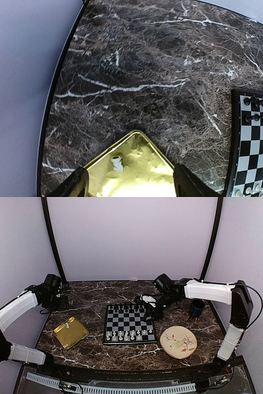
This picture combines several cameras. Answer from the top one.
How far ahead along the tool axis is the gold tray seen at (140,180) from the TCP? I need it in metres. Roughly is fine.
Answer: Approximately 0.09 m.
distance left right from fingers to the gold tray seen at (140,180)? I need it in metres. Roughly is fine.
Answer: Something like 0.02 m to the right.
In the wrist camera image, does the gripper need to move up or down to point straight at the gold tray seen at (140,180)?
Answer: Camera frame says down.
